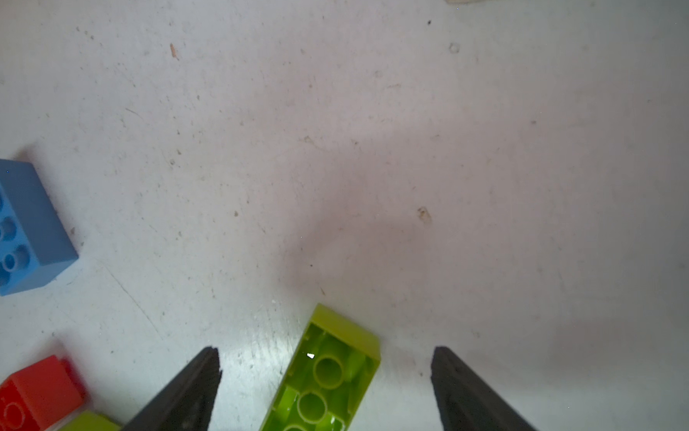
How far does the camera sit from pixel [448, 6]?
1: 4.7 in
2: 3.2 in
1
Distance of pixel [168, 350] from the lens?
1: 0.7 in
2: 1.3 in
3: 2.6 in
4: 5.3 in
4
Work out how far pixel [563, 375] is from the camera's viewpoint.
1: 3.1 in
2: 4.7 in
2
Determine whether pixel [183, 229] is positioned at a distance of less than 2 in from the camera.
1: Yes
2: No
2
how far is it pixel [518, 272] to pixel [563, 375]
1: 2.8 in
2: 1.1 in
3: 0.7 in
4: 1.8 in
4
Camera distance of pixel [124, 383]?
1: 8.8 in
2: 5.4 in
2
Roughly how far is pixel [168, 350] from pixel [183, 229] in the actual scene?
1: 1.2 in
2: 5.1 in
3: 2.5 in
3
